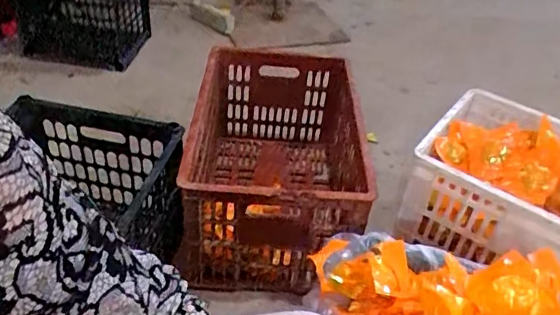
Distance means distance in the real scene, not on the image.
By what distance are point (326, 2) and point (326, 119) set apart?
62.2cm

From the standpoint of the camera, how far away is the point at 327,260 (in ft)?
2.223

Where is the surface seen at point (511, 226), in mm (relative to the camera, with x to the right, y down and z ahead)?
(365, 109, 796)

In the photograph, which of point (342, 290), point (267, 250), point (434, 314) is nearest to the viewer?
point (434, 314)

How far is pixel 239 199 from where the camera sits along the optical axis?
0.756 metres

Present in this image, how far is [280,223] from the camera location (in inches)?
30.78

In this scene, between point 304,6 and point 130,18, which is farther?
point 304,6

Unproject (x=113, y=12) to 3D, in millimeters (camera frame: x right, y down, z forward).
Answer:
(-449, -389, 1360)

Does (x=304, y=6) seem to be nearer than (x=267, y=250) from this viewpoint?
No

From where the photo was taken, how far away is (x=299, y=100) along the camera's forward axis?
45.01 inches

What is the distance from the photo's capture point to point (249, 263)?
85.0 centimetres

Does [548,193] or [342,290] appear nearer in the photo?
[342,290]

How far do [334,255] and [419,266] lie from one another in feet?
0.375

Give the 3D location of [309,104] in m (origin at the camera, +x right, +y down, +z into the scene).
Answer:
(0.067, -0.122, 1.152)

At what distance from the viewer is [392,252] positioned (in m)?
0.645

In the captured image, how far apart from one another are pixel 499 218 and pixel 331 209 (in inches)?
10.81

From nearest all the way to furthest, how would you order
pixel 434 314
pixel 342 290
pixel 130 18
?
pixel 434 314
pixel 342 290
pixel 130 18

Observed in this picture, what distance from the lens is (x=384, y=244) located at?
65.3 cm

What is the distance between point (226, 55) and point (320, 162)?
1.119 ft

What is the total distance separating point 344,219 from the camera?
77.4 centimetres

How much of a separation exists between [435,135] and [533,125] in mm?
170

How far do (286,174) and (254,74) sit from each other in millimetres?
233

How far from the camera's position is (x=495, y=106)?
0.976 meters
